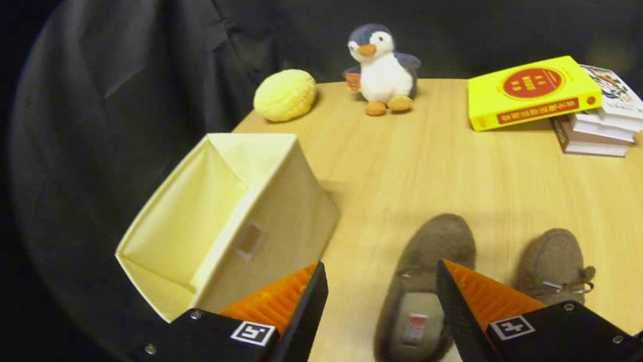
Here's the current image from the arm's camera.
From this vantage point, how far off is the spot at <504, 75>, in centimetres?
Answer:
40.1 cm
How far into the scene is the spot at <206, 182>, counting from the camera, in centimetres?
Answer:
39.8 cm
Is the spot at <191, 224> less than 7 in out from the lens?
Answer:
No
